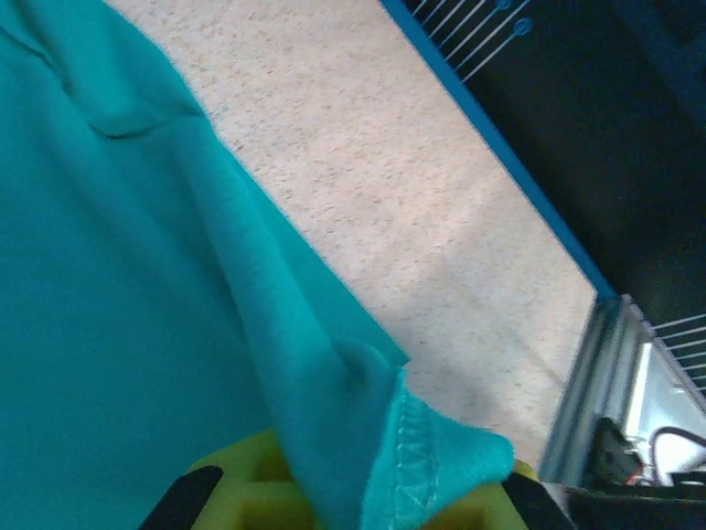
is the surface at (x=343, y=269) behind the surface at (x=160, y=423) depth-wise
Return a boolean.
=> True
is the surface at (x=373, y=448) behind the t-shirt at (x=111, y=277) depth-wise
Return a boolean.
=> False
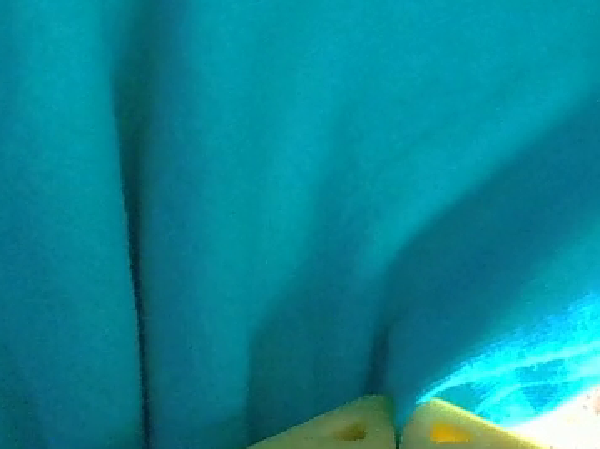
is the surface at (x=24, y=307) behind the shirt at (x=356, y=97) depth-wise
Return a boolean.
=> False
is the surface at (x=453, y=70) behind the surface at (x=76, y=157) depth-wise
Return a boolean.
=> True
